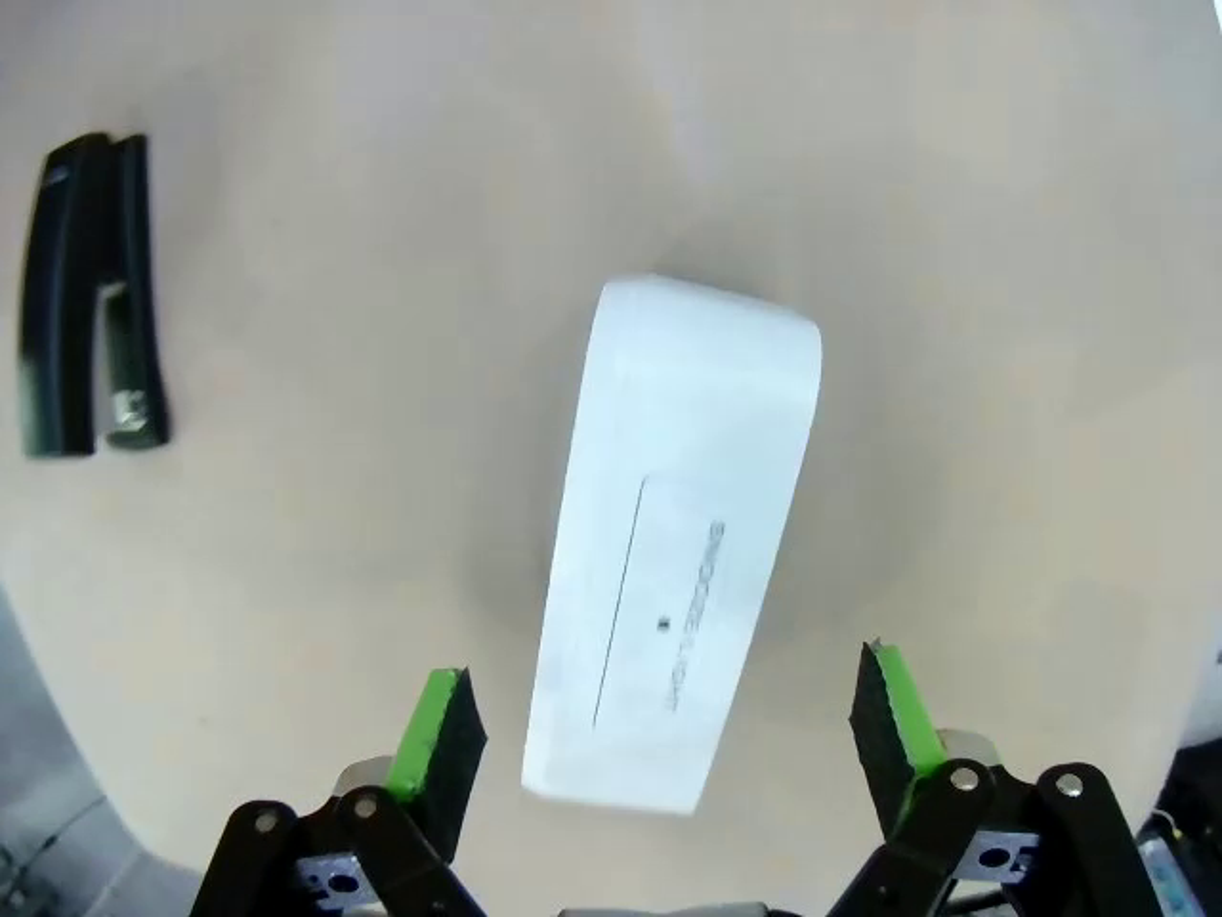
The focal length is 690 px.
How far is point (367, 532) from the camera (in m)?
0.233
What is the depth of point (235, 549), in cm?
24.3
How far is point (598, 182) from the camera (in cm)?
18.8
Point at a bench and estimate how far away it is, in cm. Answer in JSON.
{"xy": [382, 232], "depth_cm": 19.9}
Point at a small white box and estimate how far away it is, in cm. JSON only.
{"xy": [676, 545], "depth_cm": 14.2}
